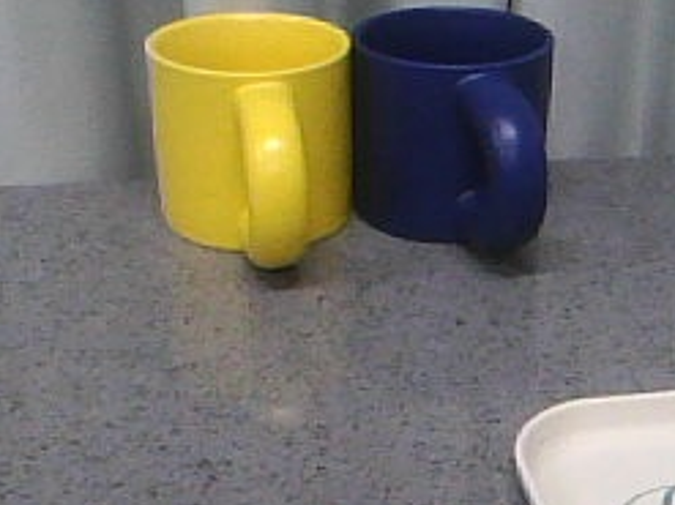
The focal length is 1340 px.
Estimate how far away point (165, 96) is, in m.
0.563
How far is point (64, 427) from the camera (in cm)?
46.3
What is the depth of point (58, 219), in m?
0.612
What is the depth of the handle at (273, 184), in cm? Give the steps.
Real span ≈ 7.3 cm
Edges: (268, 82), (278, 265)
Span in the image = √((278 − 268)² + (265 − 82)²) = 183 px
Depth = focal length × real span ÷ span in the image = 1340 × 7.3 ÷ 183 = 53.5 cm
